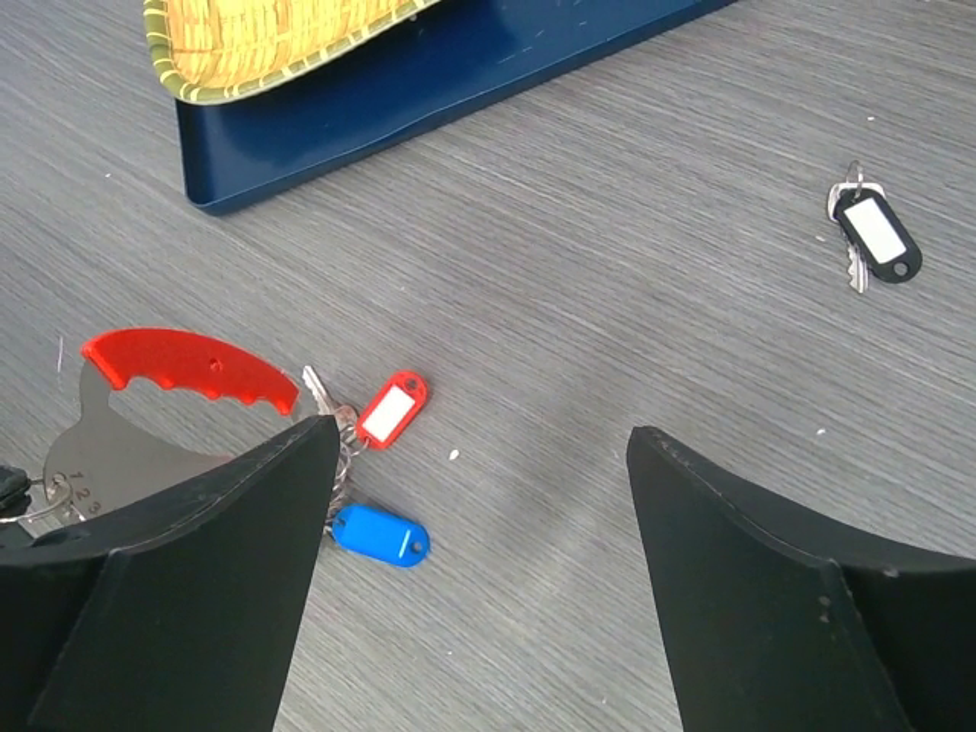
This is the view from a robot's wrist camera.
If this image had been mistakenly mirrored left-to-right, on which side of the red tag at (389,409) would the loose black-headed key at (874,234) appear, right or left?
=> left
If a flashlight at the blue tag at (378,537) were aimed straight at the loose black-headed key at (874,234), which way across the photo would its beam point, left or right?
=> right
If the gripper moved sideways into the blue tag at (378,537), which side of the gripper, right or left, would lead into the contact, as the camera sees it?
=> left
If the items were numbered upward starting from the bottom of the picture, which of the red tag at (389,409) or the blue tag at (378,537) gets the larger number?
=> the red tag
To tap the red tag at (389,409) on the edge nearest to the gripper, which edge should the gripper aim for, right or left as seen by the camera?
=> right
